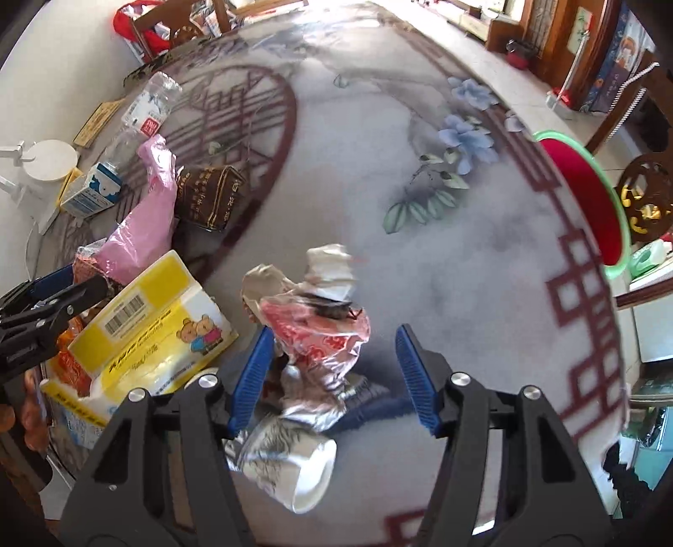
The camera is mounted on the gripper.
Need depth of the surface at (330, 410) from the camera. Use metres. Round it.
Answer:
0.11 m.
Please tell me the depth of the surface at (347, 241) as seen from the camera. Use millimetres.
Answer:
173 mm.
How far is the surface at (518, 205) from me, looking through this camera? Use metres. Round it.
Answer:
0.16 m.
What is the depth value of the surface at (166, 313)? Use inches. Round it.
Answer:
5 in.
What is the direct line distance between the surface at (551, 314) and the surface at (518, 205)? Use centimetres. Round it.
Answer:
9 cm.
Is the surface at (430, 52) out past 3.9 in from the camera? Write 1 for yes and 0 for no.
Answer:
1
